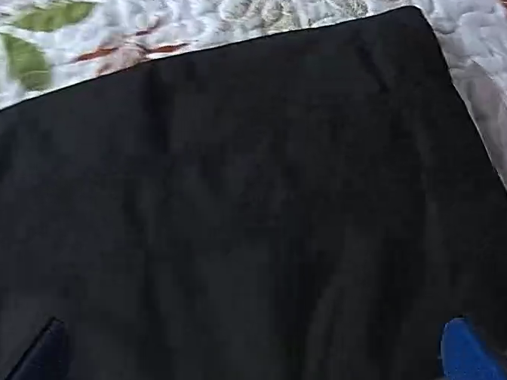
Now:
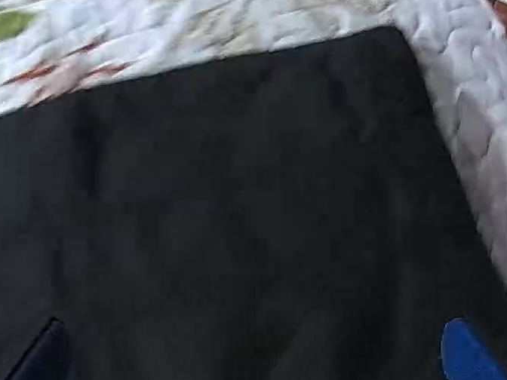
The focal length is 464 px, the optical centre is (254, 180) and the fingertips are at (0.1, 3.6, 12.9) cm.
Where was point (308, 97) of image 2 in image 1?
[345, 63]
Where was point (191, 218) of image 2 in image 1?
[249, 163]
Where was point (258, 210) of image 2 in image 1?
[306, 154]
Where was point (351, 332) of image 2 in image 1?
[390, 257]
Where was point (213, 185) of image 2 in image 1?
[268, 135]
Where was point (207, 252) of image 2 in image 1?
[264, 190]
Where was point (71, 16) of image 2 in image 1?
[127, 5]
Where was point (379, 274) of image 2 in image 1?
[413, 208]
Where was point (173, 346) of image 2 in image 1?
[235, 273]
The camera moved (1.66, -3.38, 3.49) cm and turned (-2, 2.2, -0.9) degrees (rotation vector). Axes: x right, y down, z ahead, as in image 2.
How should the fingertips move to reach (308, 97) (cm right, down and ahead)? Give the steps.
Same point in image 1: (345, 63)
Lens distortion: too large to triangulate
Depth by eye ≈ 22.0 cm
Right of the camera = (x − centre x) × depth ÷ focal length = (308 − 254) × 22.0 ÷ 464 = 2.6 cm
Down from the camera = (y − centre y) × depth ÷ focal length = (97 − 180) × 22.0 ÷ 464 = -3.9 cm
Offset = (right, down, depth) − fingertips = (2.6, -3.9, 22.0) − (0.1, 3.6, 12.9) = (2.5, -7.5, 9.1) cm
Between the fingers? no
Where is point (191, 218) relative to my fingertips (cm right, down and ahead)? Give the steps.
Same point in image 1: (249, 163)
Lens distortion: small
Corrected for the turn = (249, 163) rotated by (2, -2.2, 0.9) degrees = (232, 147)
Shift in y = 147 − 218 = -71 px
Pixels from centre = 147 − 180 = -33 px
Depth = (focal length × move down − pixels from centre × move ahead) ÷ shift = (464 × (-3.38) − (-33) × 3.49) ÷ (-71) = (-1568.32 − (-115.17)) ÷ (-71) = -1453.15 ÷ (-71) = 20.5 cm
Right of the camera = (x − centre x) × depth ÷ focal length = (191 − 254) × 20.5 ÷ 464 = -2.8 cm
Down from the camera = (y − centre y) × depth ÷ focal length = (218 − 180) × 20.5 ÷ 464 = 1.7 cm
Offset = (right, down, depth) − fingertips = (-2.8, 1.7, 20.5) − (0.1, 3.6, 12.9) = (-2.9, -1.9, 7.6) cm
Between the fingers? no
